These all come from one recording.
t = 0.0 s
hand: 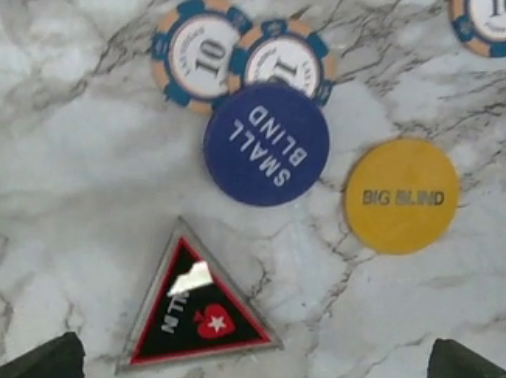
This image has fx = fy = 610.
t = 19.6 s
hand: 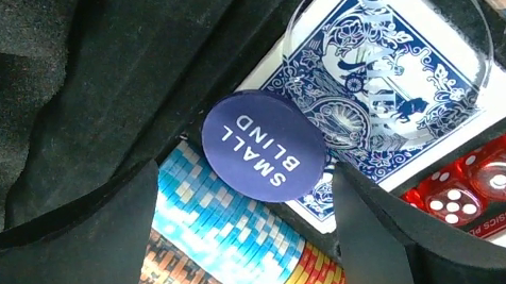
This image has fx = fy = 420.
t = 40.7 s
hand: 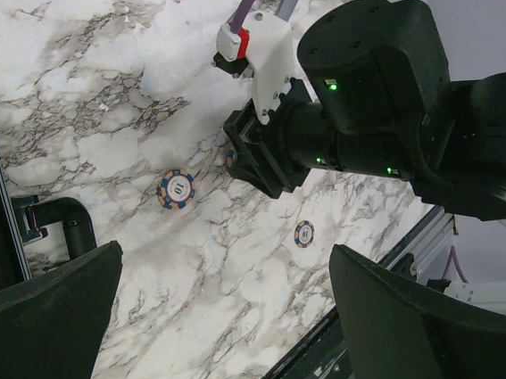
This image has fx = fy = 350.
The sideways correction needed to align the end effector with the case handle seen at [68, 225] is 0.138 m to the left.
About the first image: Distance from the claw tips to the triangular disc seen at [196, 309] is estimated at 0.099 m.
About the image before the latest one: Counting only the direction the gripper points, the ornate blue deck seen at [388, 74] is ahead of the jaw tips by 0.007 m.
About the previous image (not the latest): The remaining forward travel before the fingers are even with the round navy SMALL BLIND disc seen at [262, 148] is 0.009 m.
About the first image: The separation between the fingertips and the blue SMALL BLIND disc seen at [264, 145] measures 0.103 m.
